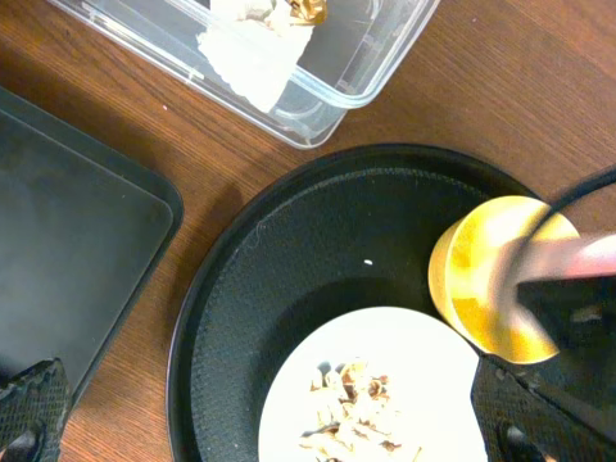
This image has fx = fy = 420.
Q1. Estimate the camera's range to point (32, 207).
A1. Around 0.280 m.

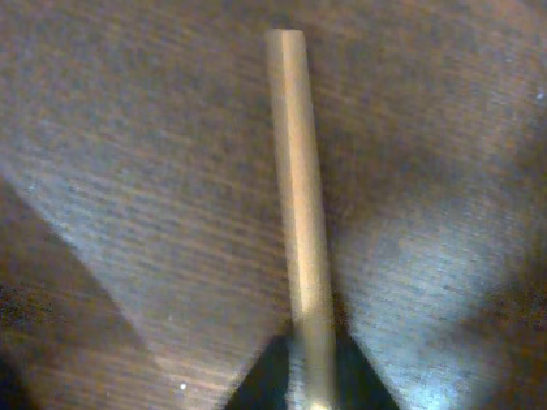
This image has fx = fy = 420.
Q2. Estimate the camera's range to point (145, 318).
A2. Around 0.099 m.

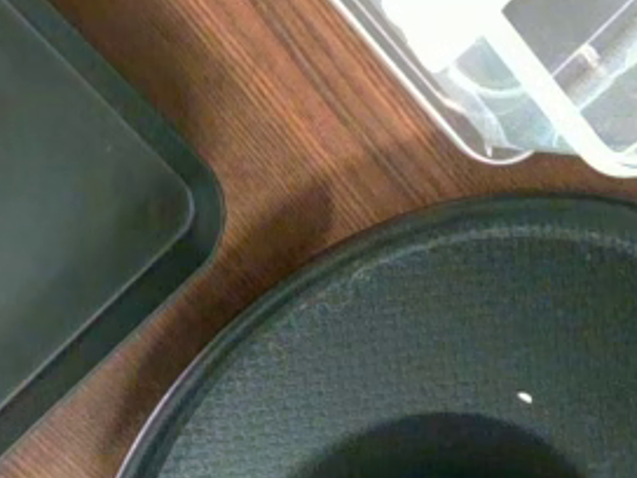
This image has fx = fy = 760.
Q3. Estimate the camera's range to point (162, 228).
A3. Around 0.289 m.

